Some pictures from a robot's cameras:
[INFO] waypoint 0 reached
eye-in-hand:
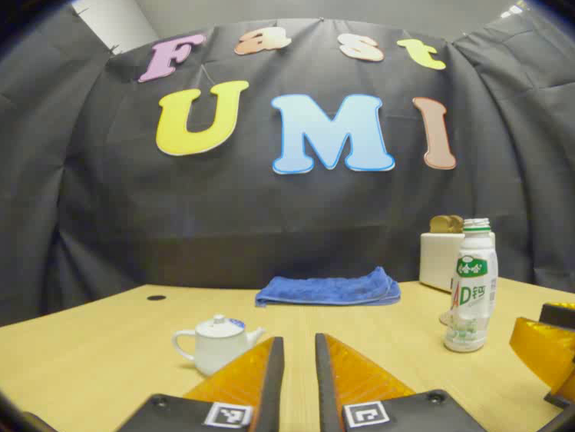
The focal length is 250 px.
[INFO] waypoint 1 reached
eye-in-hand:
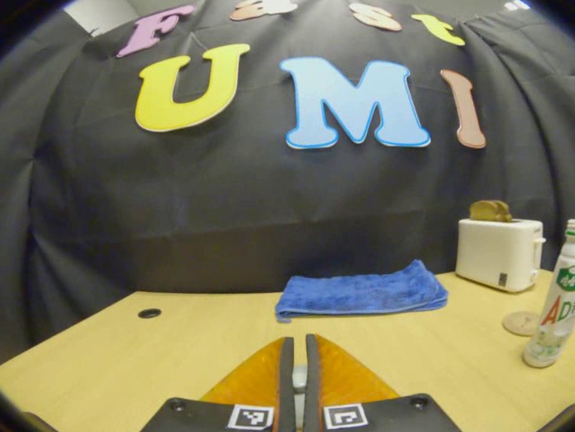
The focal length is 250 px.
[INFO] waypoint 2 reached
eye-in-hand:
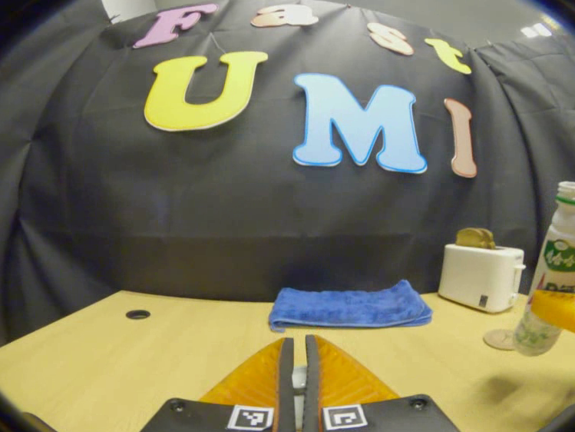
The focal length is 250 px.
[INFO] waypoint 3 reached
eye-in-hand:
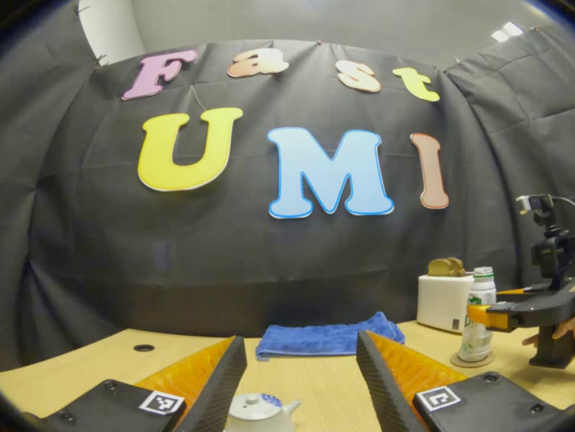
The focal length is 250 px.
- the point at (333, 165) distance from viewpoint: 764 mm
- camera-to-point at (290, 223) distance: 704 mm
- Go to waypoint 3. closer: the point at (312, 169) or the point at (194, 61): The point at (312, 169)
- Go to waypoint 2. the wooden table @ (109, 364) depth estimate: 230 mm
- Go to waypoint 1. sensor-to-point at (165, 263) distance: 593 mm
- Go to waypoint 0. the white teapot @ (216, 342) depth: 246 mm
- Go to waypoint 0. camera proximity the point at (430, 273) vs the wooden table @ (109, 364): The wooden table @ (109, 364)
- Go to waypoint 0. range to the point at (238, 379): 78 mm
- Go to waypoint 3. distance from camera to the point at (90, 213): 638 mm
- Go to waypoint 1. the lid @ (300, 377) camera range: 81 mm
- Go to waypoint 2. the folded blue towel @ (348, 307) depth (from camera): 505 mm
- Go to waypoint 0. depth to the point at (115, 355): 273 mm
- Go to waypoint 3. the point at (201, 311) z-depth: 629 mm
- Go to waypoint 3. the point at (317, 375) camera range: 388 mm
